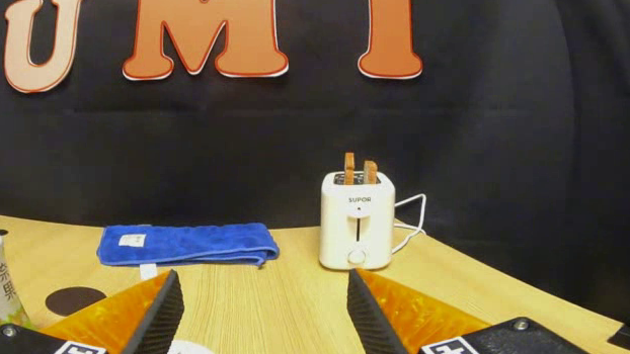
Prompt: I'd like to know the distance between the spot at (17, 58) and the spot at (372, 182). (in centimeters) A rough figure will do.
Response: approx 81cm

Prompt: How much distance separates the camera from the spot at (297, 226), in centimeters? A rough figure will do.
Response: Somewhere near 72cm.

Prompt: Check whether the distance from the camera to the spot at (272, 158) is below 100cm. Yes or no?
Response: yes

